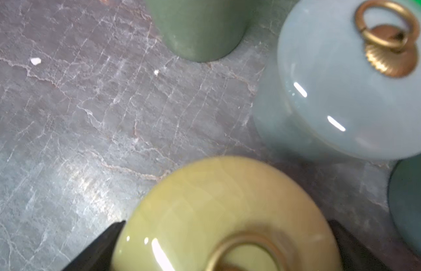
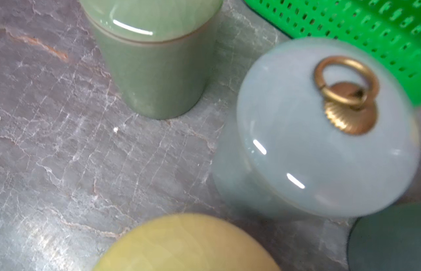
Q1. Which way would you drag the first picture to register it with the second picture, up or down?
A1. down

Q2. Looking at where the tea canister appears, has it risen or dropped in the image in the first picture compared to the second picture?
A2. risen

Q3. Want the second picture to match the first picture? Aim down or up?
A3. down

